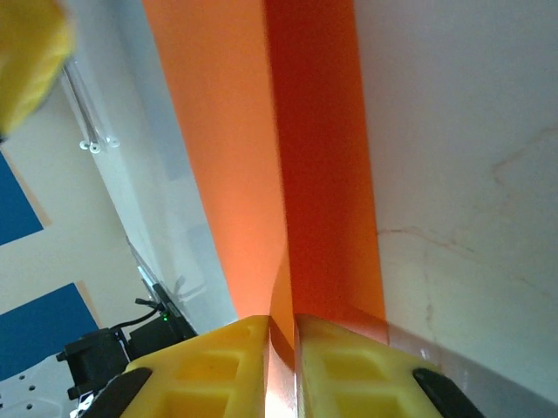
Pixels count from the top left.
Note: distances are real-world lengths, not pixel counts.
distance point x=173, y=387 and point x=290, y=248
From point x=173, y=387 to point x=290, y=248 it is 4.5cm.

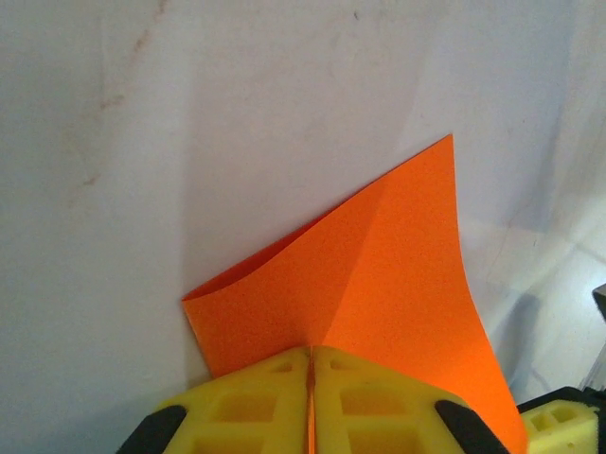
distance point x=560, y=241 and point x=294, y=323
From point x=560, y=241 to point x=294, y=323 it is 21.7cm.

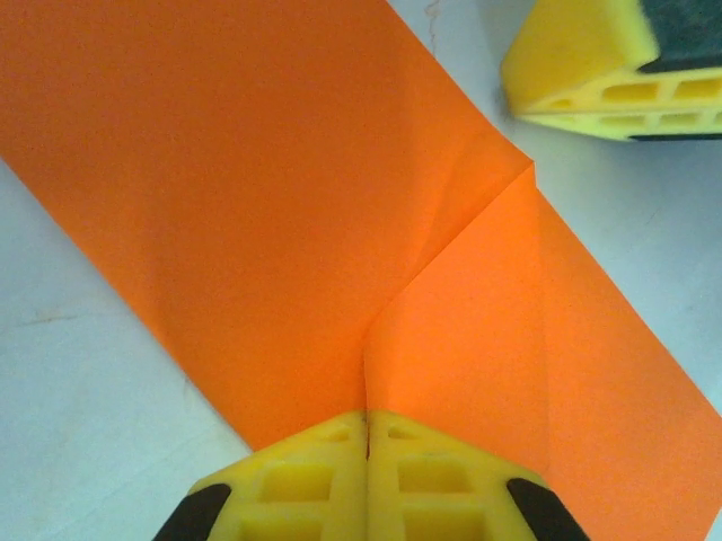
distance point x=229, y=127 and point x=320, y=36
From point x=229, y=127 to point x=320, y=36 it is 3.5cm.

